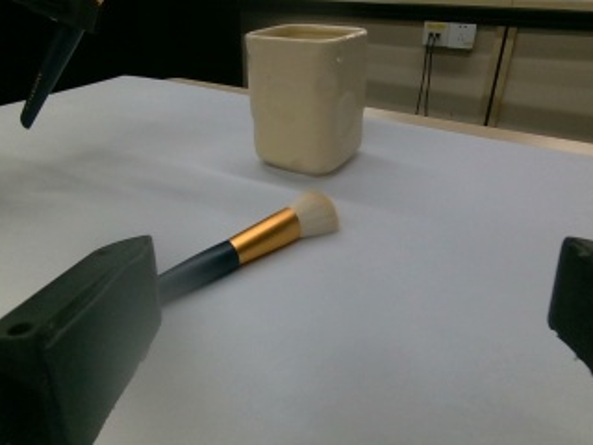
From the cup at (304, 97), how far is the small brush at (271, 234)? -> around 11.8cm
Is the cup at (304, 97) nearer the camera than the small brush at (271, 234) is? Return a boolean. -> false
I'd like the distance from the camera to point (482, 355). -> around 18.2cm
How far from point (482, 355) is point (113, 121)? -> around 46.5cm
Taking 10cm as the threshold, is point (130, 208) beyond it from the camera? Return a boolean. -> true
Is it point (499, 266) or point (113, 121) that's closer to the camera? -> point (499, 266)
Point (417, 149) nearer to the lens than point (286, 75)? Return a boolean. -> false
